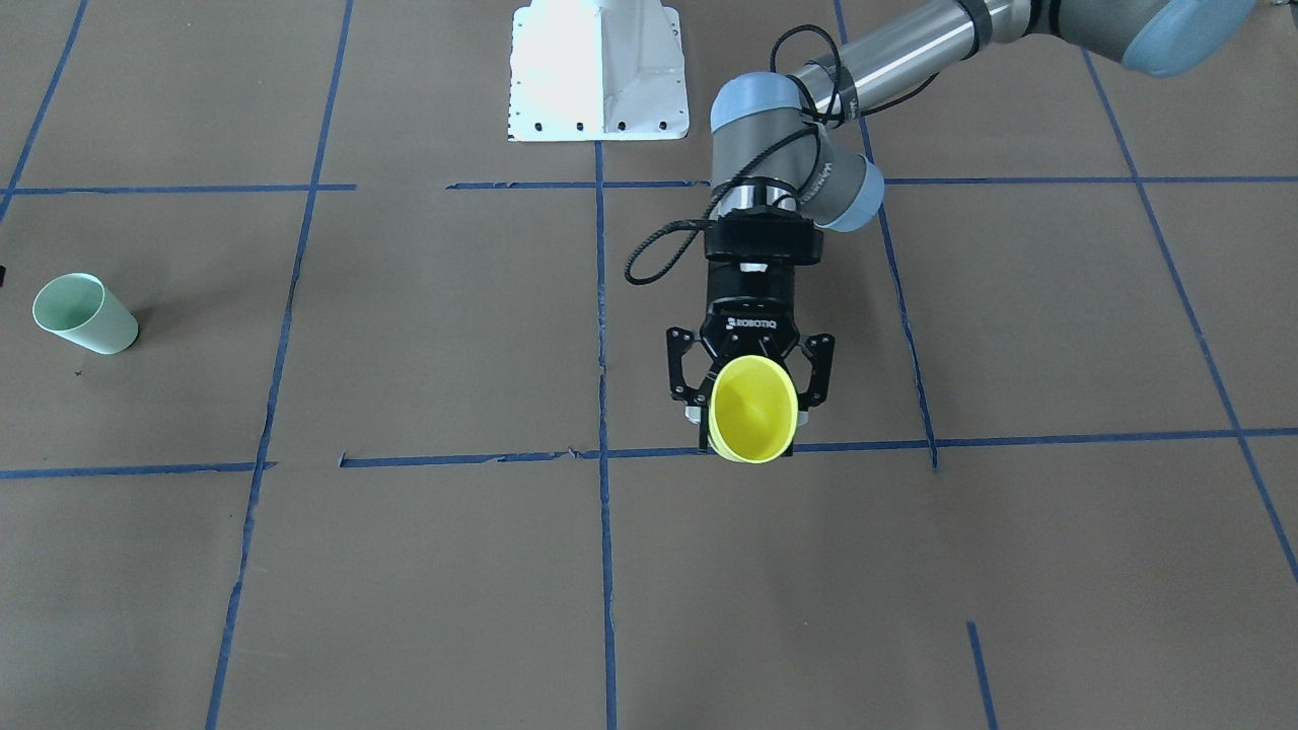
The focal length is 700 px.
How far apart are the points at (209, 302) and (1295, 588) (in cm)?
135.1
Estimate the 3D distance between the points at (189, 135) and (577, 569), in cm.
83.3
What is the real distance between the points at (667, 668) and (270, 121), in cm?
92.7
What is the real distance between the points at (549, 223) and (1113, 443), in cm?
78.2
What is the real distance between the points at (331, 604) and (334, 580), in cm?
2.5
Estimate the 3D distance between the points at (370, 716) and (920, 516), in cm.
63.5
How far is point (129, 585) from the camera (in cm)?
75.2
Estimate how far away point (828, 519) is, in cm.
81.5
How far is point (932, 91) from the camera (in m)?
1.095
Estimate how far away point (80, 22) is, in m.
1.072
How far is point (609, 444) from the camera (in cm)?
83.9
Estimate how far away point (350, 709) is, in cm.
71.6
